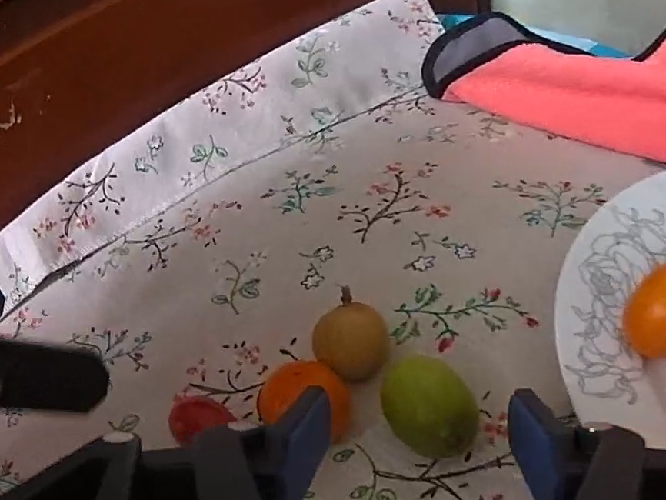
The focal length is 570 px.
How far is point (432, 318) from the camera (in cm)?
21.9
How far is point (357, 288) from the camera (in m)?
0.237
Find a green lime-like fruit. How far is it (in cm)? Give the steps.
Position in the image: (429, 405)
Opposite edges: (429, 355), (429, 458)
Apparent size = 458 − 355 = 103 px
Real size ≈ 3.3 cm
Distance = focal length × real size ÷ apparent size = 570 × 3.3 ÷ 103 = 18.3 cm
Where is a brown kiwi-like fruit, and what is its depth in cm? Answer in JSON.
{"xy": [350, 341], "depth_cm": 19.7}
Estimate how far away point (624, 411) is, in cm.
16.8
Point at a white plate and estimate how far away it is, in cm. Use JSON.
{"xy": [656, 211], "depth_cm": 23.2}
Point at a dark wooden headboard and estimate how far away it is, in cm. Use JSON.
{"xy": [179, 3], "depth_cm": 30.2}
